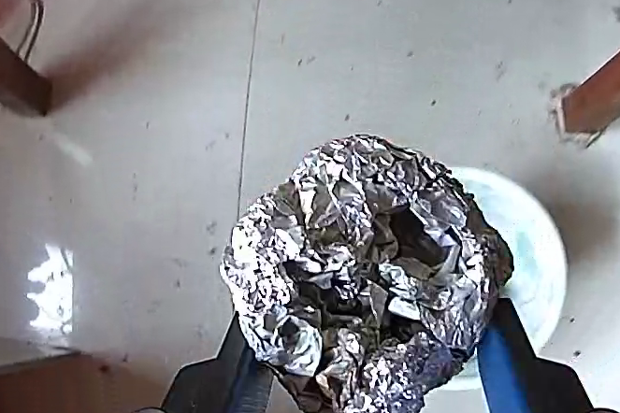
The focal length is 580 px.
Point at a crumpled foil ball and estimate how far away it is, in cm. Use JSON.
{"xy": [368, 285], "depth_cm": 10.2}
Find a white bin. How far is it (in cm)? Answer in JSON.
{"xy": [532, 257], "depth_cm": 50.9}
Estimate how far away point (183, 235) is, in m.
0.609
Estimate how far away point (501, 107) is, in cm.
68.7
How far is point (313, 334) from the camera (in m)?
0.096
